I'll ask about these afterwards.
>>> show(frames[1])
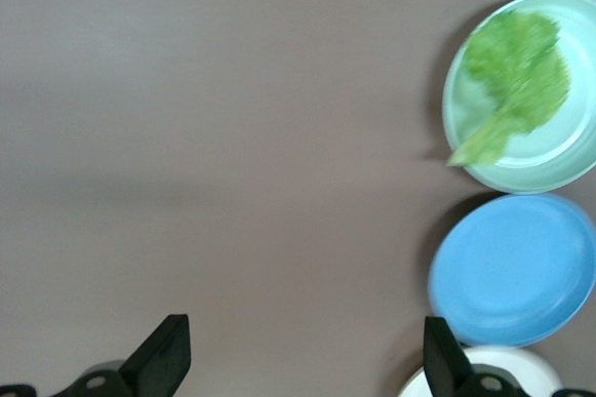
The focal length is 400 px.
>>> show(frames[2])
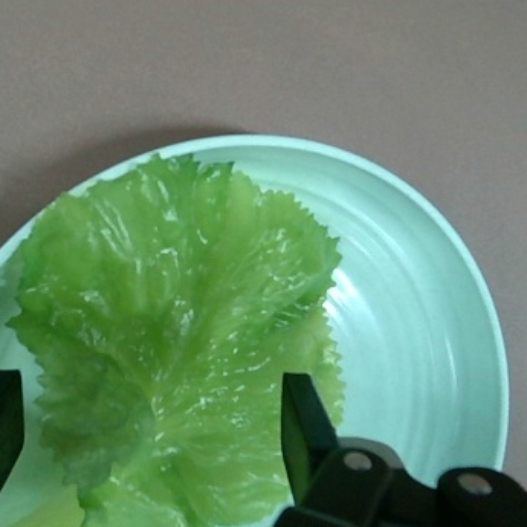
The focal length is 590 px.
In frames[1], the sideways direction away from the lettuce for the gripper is left.
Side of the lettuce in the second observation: left.
